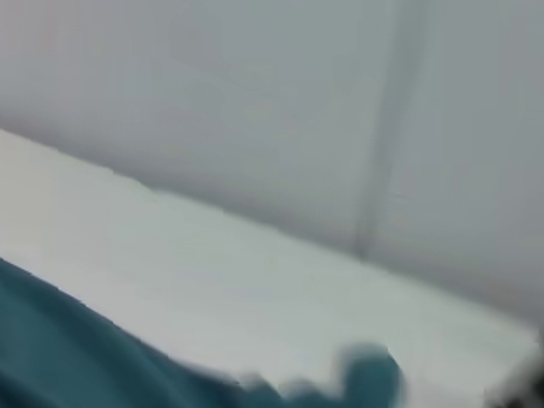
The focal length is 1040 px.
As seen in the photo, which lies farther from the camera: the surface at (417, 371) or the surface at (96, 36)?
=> the surface at (96, 36)
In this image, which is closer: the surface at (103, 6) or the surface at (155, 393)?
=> the surface at (155, 393)
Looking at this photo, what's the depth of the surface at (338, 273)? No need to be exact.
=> 88 cm
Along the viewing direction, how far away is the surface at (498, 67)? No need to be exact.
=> 90 cm
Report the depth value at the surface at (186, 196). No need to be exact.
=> 102 cm
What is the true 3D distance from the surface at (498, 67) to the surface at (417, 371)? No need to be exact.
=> 32 cm
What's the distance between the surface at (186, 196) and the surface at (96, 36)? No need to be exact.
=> 19 cm
